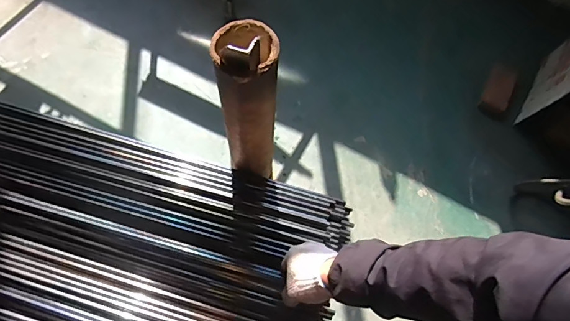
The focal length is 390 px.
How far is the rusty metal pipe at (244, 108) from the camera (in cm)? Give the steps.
Edges: (244, 19), (244, 169)
Actual size ≈ 24.4 cm
Size in pixels = 169 - 19 = 150 px
Depth = focal length * actual size / size in pixels = 390 * 24.4 / 150 = 63.4 cm
